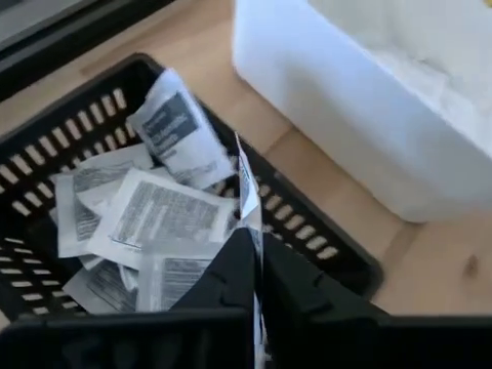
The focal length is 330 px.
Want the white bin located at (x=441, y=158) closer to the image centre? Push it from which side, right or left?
right
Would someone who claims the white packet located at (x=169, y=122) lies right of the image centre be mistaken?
yes
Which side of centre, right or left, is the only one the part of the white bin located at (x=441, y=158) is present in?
right
